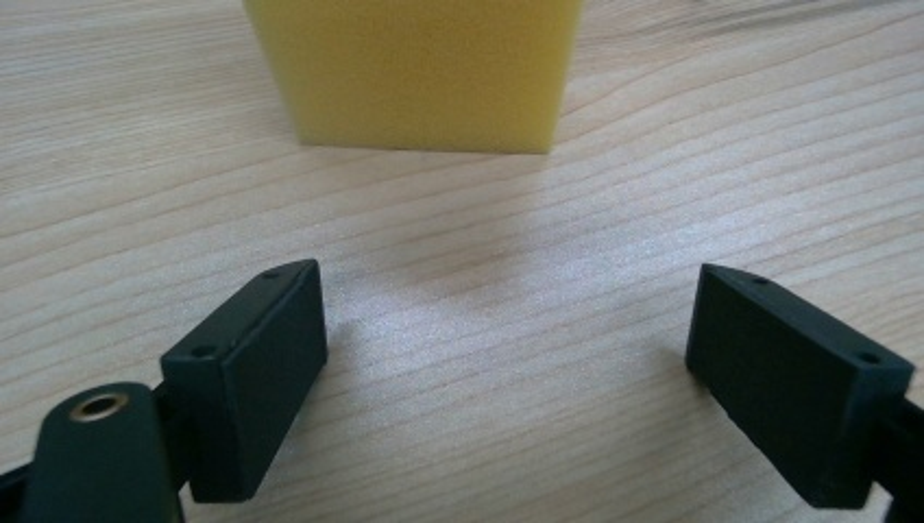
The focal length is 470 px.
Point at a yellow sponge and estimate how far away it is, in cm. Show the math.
Position in the image: (406, 73)
Endpoints: (275, 76), (565, 76)
Size in pixels = 565 - 275 = 290 px
Actual size: about 6.7 cm
Depth = focal length * actual size / size in pixels = 470 * 6.7 / 290 = 10.9 cm
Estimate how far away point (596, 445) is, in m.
0.096
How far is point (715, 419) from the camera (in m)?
0.098
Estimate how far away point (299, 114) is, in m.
0.120
